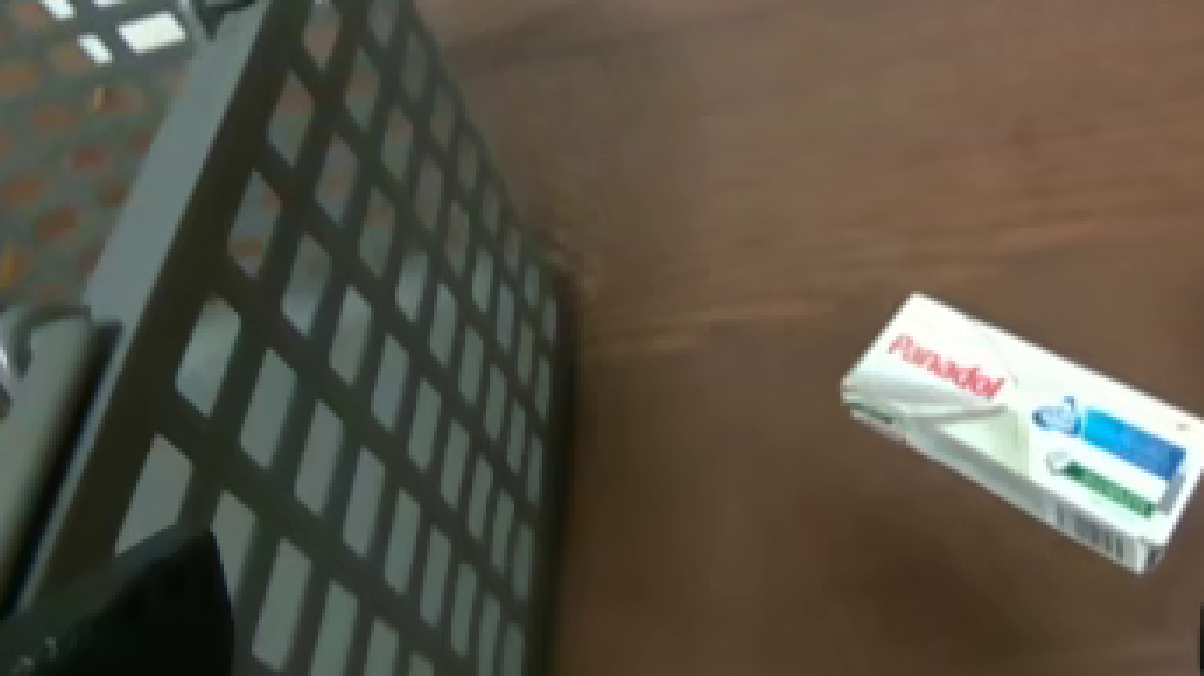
Prompt: At a 20 mm opening, is the white Panadol box seen at x=1034, y=425 too wide for the gripper fingers? Return a boolean.
Response: true

Prompt: Should the white Panadol box seen at x=1034, y=425 be slid right or left to be centred horizontally, assuming the camera doesn't move?
Response: left

